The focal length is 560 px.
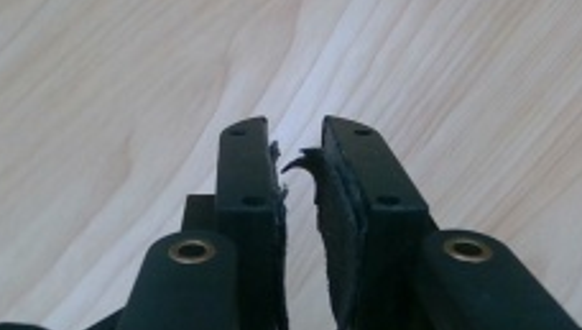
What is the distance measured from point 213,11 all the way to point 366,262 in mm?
172

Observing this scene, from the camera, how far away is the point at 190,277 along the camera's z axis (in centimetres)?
7.0

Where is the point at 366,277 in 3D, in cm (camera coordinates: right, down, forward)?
(1.1, 1.7, 8.3)

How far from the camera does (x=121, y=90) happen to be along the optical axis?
21.4 cm

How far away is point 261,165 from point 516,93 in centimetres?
13.2

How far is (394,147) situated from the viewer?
0.190 metres

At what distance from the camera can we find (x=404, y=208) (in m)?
0.081

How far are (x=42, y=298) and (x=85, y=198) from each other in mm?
37

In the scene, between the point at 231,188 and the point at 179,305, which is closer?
the point at 179,305

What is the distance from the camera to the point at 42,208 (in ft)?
0.628

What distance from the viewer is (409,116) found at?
0.639ft

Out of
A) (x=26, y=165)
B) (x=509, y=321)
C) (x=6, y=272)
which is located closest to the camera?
(x=509, y=321)

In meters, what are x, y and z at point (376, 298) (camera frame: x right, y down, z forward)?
(0.013, 0.020, 0.083)

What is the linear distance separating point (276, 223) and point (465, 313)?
3.1 cm

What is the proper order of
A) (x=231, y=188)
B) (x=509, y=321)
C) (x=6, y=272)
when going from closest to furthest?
(x=509, y=321), (x=231, y=188), (x=6, y=272)

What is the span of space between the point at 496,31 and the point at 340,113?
0.066 metres

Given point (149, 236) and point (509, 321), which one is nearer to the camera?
point (509, 321)

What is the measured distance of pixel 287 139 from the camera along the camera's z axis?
19.5 cm

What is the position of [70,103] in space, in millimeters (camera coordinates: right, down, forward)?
(-87, -24, 214)

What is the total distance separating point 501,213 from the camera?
174mm

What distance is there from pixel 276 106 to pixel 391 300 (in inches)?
5.05

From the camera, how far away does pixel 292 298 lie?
0.550 feet

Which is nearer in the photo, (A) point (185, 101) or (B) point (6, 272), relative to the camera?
(B) point (6, 272)
